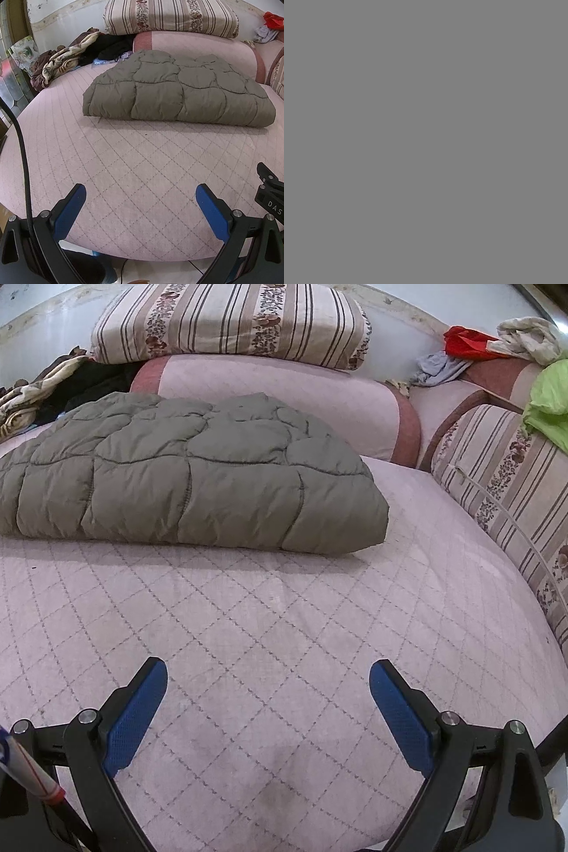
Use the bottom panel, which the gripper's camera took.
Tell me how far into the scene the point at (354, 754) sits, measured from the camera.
14.1 centimeters
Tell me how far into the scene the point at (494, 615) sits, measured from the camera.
27.3 centimeters
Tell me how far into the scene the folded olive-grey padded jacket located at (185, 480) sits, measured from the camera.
20.8 centimeters
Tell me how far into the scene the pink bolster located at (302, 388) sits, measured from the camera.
54.8 centimeters
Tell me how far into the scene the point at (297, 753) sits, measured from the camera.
13.7 centimeters
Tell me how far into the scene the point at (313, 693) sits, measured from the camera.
17.0 centimeters
